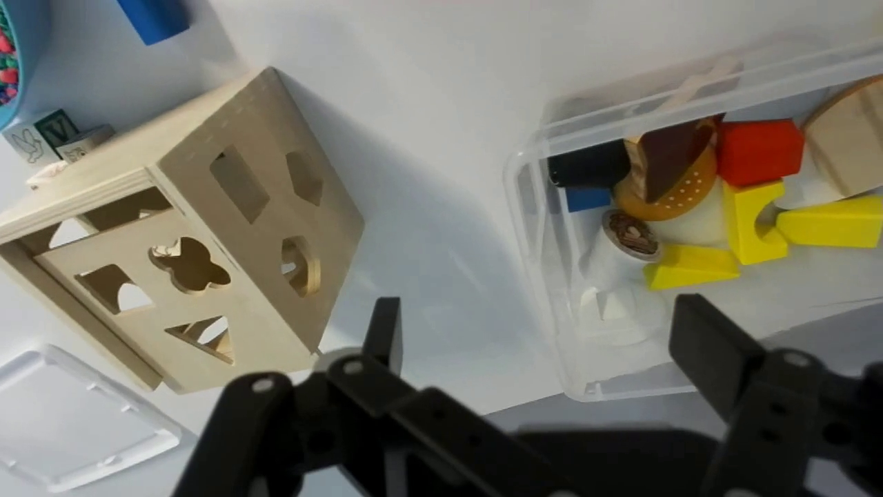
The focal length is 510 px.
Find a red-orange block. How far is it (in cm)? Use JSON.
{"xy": [761, 143], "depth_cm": 32.1}
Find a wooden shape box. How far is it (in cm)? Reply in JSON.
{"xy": [210, 202], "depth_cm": 25.8}
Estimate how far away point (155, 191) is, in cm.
28.6
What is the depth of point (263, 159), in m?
0.309
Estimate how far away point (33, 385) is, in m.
0.614
